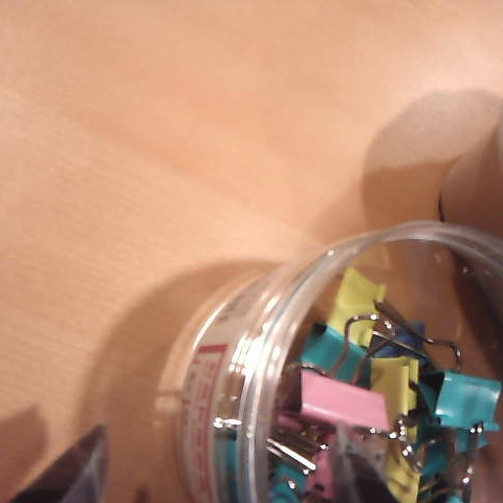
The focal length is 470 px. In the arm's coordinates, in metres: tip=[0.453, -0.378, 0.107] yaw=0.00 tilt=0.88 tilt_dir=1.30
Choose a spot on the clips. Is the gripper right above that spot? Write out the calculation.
Clips: at (371, 393)
Going straight down, the gripper lands at: (219, 443)
Offset right in the image ~ 0.045 m
Offset up in the image ~ 0.012 m
Image right, in the arm's axes = (cos(yaw), sin(yaw)) = (cos(0.00), sin(0.00)) = (1.000, 0.000)
Image up, in the arm's axes = (-sin(yaw), cos(yaw)) = (0.000, 1.000)
Move = offset right * image right + offset up * image up = 0.045 * (1.000, 0.000) + 0.012 * (0.000, 1.000) = (0.045, 0.012) m
Target = tip + move = (0.453, -0.378) + (0.045, 0.012) = (0.498, -0.366) m
Distance to move = sqrt(0.045**2 + 0.012**2) = 0.047 m
Lined up (within 0.02 m)? 0.047 >= 0.02, so no
